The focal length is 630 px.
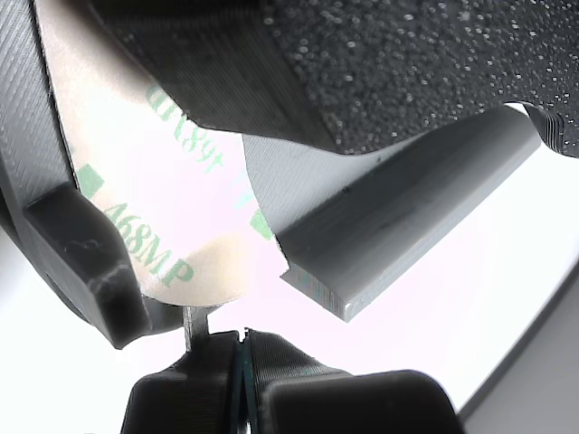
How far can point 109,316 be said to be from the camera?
7.2 cm

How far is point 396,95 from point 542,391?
0.722m

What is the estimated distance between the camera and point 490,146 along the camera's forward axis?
15.3 centimetres

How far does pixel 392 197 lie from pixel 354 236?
0.016 meters

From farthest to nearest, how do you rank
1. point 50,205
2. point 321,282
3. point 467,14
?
point 321,282 > point 50,205 > point 467,14

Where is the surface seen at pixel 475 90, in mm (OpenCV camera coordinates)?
(21, -17, 70)

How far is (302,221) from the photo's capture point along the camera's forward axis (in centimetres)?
13.1

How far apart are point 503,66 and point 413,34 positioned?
0.047ft

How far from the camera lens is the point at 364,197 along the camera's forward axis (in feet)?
0.451

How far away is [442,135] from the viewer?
0.156m

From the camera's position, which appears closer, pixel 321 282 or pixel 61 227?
pixel 61 227

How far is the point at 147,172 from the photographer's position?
3.68 inches

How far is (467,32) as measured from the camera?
60mm

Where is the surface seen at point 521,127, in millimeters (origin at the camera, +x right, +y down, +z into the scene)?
(62, -29, 161)

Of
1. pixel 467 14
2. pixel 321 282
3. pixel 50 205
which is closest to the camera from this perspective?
pixel 467 14

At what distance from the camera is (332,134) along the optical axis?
0.231 ft

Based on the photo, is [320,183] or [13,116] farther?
[320,183]

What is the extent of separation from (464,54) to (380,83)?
10mm

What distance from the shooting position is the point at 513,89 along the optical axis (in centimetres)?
7.1

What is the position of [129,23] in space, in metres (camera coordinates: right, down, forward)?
(-0.018, -0.022, 0.061)

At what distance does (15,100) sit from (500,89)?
0.061m

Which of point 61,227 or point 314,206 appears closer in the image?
point 61,227

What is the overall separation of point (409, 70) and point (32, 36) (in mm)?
47
